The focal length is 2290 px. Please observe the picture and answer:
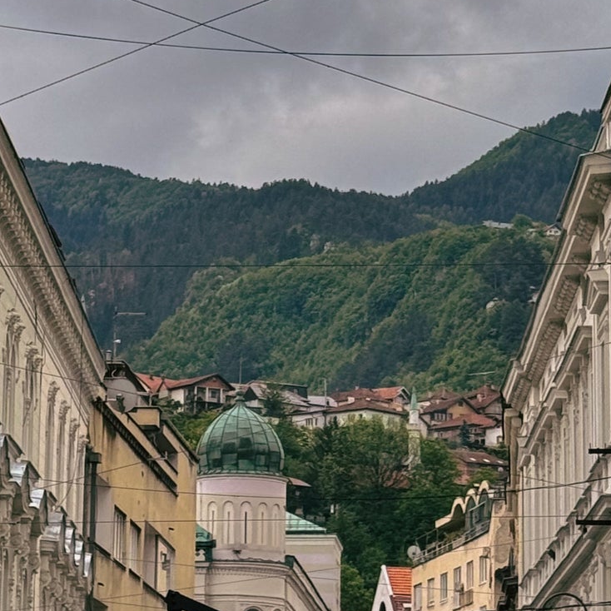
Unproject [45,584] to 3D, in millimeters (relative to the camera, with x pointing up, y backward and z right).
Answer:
(-6262, -51348, -5833)

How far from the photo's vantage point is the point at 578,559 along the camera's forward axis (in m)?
54.5

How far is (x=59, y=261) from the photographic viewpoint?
53163 millimetres

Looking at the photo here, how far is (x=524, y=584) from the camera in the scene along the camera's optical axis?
237 ft

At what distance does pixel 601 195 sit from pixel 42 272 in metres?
12.4

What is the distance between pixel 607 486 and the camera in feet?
160

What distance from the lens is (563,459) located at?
2438 inches

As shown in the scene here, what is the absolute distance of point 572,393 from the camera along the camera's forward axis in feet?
195

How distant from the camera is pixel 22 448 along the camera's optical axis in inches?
1923

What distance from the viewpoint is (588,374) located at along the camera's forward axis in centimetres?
5533

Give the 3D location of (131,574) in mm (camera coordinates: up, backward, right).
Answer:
(-8161, -69383, -5285)

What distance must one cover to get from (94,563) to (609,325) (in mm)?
18840

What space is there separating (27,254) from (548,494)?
891 inches

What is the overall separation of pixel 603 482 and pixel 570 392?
10.5 meters

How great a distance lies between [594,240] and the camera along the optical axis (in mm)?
52386

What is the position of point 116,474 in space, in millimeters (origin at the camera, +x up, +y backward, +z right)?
(-4924, -66873, -5508)
